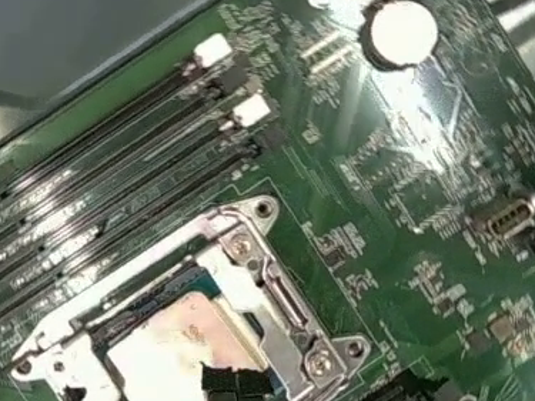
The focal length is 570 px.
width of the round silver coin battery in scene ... 24 mm
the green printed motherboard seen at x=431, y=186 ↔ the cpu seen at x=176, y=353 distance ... 99 mm
